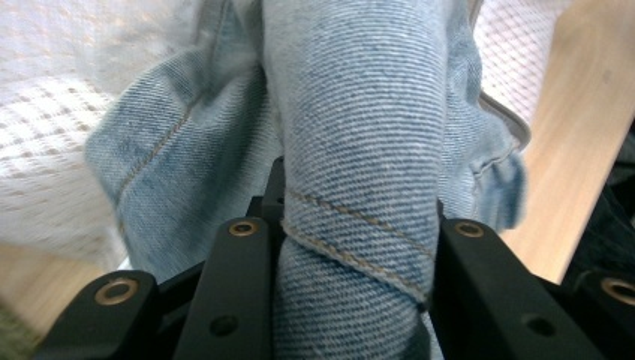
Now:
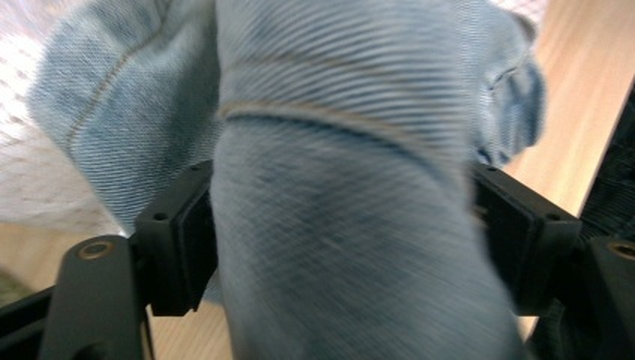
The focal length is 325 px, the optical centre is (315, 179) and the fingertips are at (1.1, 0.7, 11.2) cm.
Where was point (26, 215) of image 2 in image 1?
[34, 238]
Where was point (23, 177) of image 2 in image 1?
[44, 203]
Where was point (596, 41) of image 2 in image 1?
[576, 139]
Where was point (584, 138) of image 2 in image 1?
[562, 224]
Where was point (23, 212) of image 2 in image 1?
[32, 235]
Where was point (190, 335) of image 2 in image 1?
out of view
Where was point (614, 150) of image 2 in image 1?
[588, 237]
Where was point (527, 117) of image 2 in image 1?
[509, 202]
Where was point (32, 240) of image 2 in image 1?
[25, 261]
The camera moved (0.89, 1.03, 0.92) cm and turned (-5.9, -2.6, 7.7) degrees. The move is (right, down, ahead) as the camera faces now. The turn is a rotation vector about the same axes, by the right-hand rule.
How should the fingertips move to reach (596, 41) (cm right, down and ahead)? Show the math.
Same point in image 1: (576, 139)
Lens distortion: small
Corrected for the turn = (576, 139) rotated by (5.9, 2.6, -7.7) degrees = (597, 64)
Disparity in y = 64 - 41 = 23 px
Pixels from centre = 64 - 179 = -115 px
Depth = (focal length * move down - pixels from centre * move ahead) / disparity = (325 * 1.03 - (-115) * 0.92) / 23 = (334.75 - (-105.8)) / 23 = 440.55 / 23 = 19.2 cm
Right of the camera = (x - centre x) * depth / focal length = (596 - 315) * 19.2 / 325 = 16.6 cm
Down from the camera = (y - centre y) * depth / focal length = (41 - 179) * 19.2 / 325 = -8.2 cm
From the fingertips = (right, down, depth) - fingertips = (16.6, -8.2, 19.2) - (1.1, 0.7, 11.2) = (15.5, -8.9, 8.0) cm
Would closing now pinch that exact spot? no
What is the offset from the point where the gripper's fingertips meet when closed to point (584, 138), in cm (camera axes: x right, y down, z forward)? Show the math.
Same point in image 1: (562, 224)
Lens distortion: small
Corrected for the turn = (562, 224) rotated by (5.9, 2.6, -7.7) degrees = (587, 156)
Disparity in y = 156 - 138 = 18 px
Pixels from centre = 156 - 179 = -23 px
Depth = (focal length * move down - pixels from centre * move ahead) / disparity = (325 * 1.03 - (-23) * 0.92) / 18 = (334.75 - (-21.16)) / 18 = 355.91 / 18 = 19.8 cm
Right of the camera ≈ 16.6 cm
Down from the camera ≈ -2.5 cm
From the fingertips = (right, down, depth) - fingertips = (16.6, -2.5, 19.8) - (1.1, 0.7, 11.2) = (15.5, -3.2, 8.6) cm
Would closing now pinch that exact spot? no
